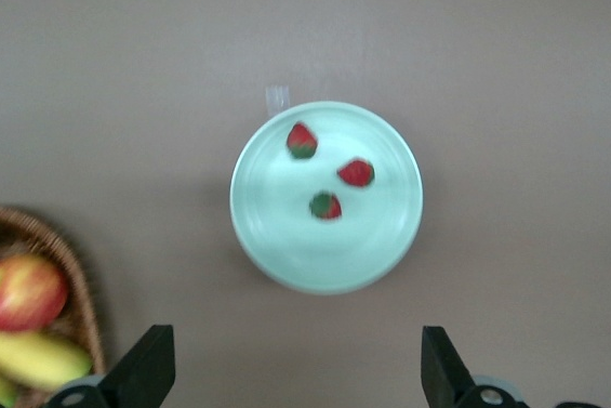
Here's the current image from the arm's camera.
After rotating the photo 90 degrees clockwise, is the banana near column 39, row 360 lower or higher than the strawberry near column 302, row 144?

Higher

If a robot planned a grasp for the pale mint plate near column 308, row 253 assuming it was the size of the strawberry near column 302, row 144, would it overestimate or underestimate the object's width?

Underestimate

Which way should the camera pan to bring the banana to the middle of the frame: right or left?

Left

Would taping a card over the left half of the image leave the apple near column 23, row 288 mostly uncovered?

No

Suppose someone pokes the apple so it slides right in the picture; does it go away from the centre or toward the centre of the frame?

Toward the centre

